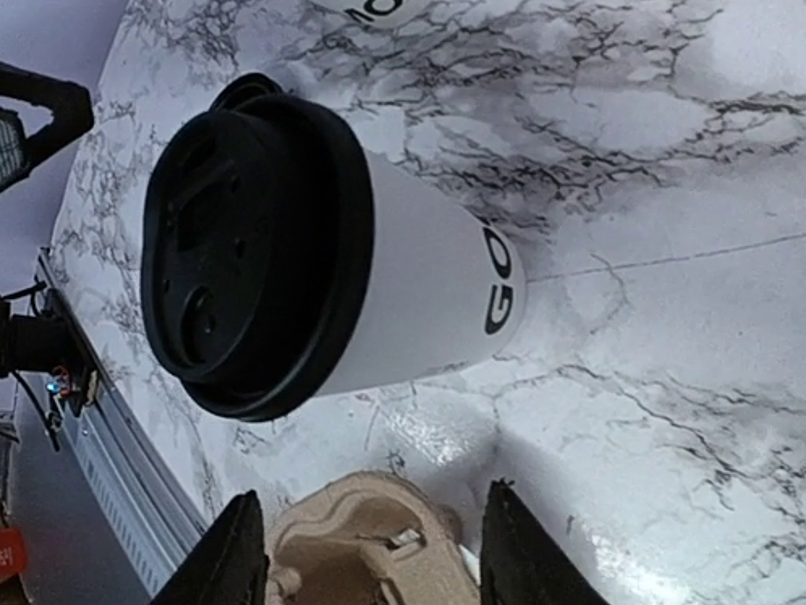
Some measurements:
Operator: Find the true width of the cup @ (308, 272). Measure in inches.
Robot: approx. 4.1 inches
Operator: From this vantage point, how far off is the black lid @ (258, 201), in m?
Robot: approx. 0.121 meters
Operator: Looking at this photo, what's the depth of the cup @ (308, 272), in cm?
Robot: approx. 12.0 centimeters
